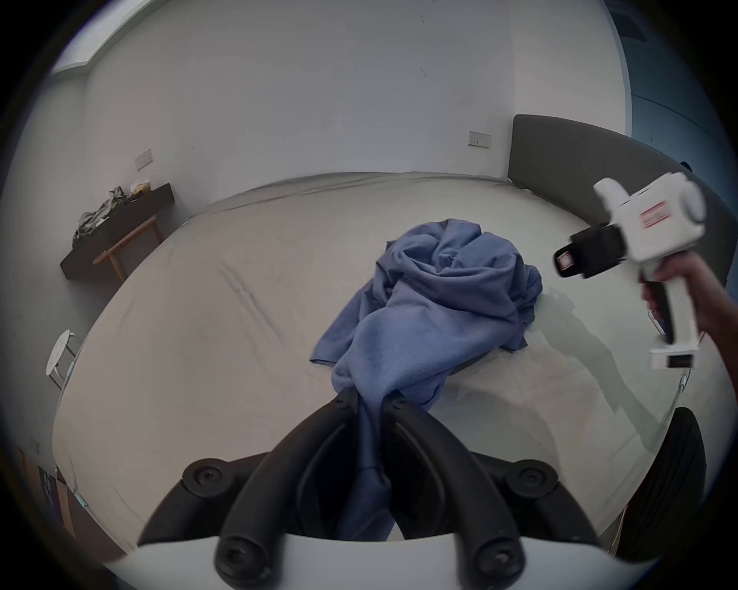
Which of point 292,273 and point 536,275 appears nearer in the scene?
point 536,275

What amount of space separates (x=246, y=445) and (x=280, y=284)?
267 millimetres

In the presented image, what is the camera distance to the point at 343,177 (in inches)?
40.50

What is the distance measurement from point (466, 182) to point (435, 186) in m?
0.28

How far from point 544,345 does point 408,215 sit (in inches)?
18.91

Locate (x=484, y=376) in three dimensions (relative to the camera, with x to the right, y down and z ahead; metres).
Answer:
(0.132, 0.093, 0.219)

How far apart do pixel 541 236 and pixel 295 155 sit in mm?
1210

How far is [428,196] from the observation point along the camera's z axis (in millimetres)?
741

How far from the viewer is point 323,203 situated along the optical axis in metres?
0.72

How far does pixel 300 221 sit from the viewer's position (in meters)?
0.60

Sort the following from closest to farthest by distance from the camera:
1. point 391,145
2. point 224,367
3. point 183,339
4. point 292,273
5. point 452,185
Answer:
1. point 224,367
2. point 183,339
3. point 292,273
4. point 452,185
5. point 391,145

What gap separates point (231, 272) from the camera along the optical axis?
15.96 inches

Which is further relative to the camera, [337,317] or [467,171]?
[467,171]

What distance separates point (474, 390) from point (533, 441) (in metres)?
0.09

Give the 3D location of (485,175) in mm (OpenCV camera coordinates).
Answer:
(792, -828, 1218)

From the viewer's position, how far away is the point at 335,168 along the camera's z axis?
1.10 m

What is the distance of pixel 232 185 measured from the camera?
102.9cm

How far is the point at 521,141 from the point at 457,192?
0.81 metres

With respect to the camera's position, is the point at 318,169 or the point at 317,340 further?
the point at 318,169

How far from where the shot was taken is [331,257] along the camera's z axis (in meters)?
0.42

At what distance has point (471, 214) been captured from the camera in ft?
1.99

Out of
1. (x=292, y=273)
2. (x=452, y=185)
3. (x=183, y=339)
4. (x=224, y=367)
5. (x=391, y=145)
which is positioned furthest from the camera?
(x=391, y=145)

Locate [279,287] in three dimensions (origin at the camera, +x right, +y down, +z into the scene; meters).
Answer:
(-0.156, -0.015, 0.357)
